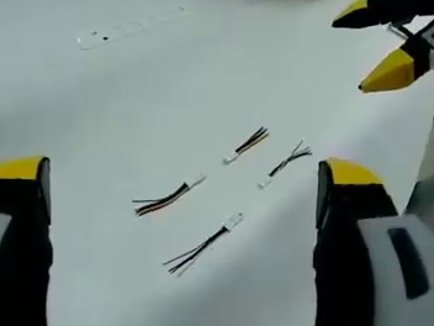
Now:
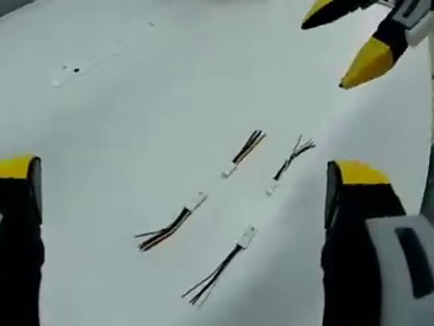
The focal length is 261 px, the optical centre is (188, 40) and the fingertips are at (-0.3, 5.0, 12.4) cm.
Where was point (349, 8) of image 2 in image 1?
[380, 20]
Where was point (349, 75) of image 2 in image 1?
[369, 79]
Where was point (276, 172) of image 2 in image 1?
[272, 169]
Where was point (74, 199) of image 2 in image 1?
[81, 158]
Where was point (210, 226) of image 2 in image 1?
[203, 204]
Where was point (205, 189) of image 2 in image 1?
[205, 170]
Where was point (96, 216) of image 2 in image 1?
[100, 177]
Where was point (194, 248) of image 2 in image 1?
[184, 221]
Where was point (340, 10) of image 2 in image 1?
[372, 19]
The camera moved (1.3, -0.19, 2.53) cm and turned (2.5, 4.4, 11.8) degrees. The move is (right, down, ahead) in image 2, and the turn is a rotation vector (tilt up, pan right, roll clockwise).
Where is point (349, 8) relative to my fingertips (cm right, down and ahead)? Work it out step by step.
Match in image 1: (380, 20)
Lens distortion: too large to triangulate
Estimated depth ~ 22.2 cm
Right of the camera ~ 15.9 cm
Down from the camera ~ -3.2 cm
From the fingertips = (right, down, depth) - fingertips = (15.9, -3.2, 22.2) - (-0.3, 5.0, 12.4) = (16.2, -8.2, 9.8) cm
Would closing now pinch that exact spot? no
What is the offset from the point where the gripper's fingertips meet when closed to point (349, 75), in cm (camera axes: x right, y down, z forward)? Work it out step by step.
Match in image 1: (369, 79)
Lens distortion: too large to triangulate
Estimated depth ~ 18.3 cm
Right of the camera ~ 13.1 cm
Down from the camera ~ 2.9 cm
From the fingertips = (right, down, depth) - fingertips = (13.1, 2.9, 18.3) - (-0.3, 5.0, 12.4) = (13.4, -2.1, 5.9) cm
Would closing now pinch that exact spot? no
